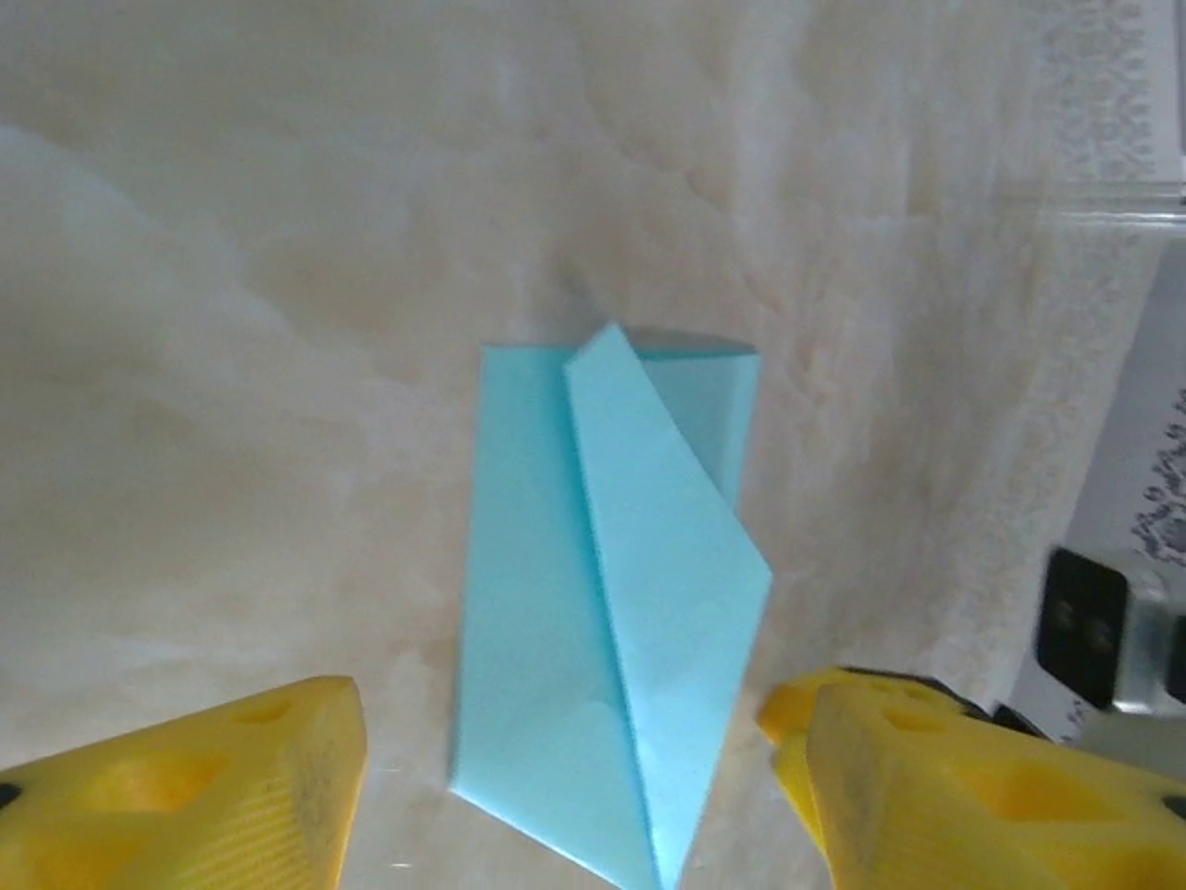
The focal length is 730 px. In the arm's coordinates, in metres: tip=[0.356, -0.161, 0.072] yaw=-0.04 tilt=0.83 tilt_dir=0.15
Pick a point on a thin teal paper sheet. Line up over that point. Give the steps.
Thin teal paper sheet: pixel (619, 579)
Spot straight below the gripper: (353, 573)
Offset right in the picture ~ 0.060 m
Offset up in the picture ~ -0.020 m
Picture right, in the arm's axes = (cos(yaw), sin(yaw)) = (cos(-0.04), sin(-0.04)) = (0.999, -0.040)
Picture up, in the arm's axes = (-sin(yaw), cos(yaw)) = (0.040, 0.999)
Move = offset right * picture right + offset up * picture up = 0.060 * (0.999, -0.040) + (-0.020) * (0.040, 0.999) = (0.059, -0.022) m
Target = tip + move = (0.356, -0.161) + (0.059, -0.022) = (0.415, -0.183) m
Distance to move = sqrt(0.059**2 + (-0.022)**2) = 0.063 m
Lined up already (within 0.02 m)? 0.063 >= 0.02, so no
